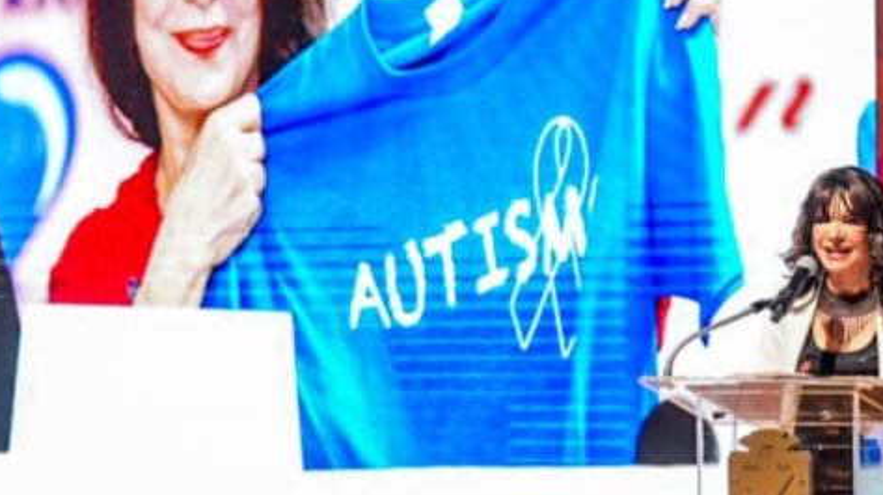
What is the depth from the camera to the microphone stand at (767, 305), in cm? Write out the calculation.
Edges: (659, 376), (819, 267)
Actual span across the line of sight ≈ 34.8 cm
Span in pixels = sqrt((819 - 659)^2 + (376 - 267)^2) = 194 px
Focal length ≈ 3030 px
Distance from the camera = focal length * actual span / span in pixels = 3030 * 34.8 / 194 = 543.5 cm
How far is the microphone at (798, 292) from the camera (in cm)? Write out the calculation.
Edges: (813, 255), (774, 322)
Actual span across the line of sight ≈ 14.0 cm
Span in pixels = sqrt((813 - 774)^2 + (322 - 255)^2) = 78 px
Distance from the camera = focal length * actual span / span in pixels = 3030 * 14.0 / 78 = 543.8 cm
